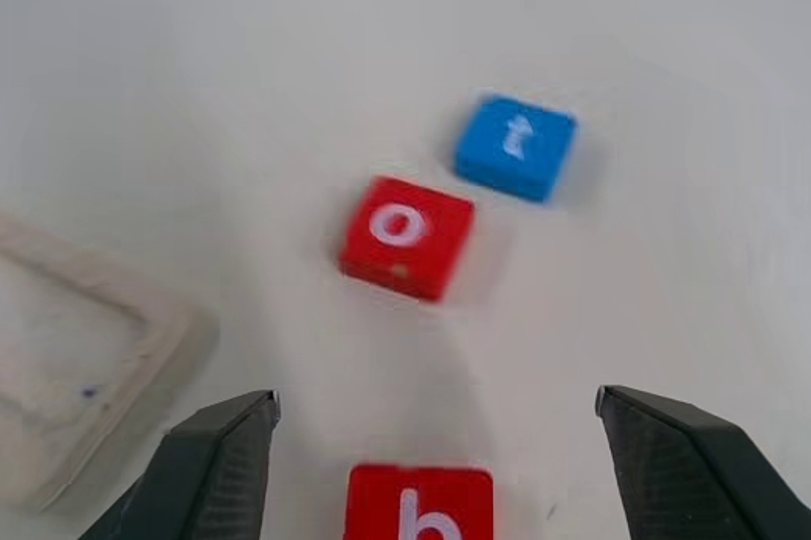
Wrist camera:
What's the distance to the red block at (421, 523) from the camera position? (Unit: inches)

about 5.2 inches

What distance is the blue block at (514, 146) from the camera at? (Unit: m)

about 0.182 meters

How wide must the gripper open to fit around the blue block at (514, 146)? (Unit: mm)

about 30 millimeters

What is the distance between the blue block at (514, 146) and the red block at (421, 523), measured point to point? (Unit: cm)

about 11.4 centimeters

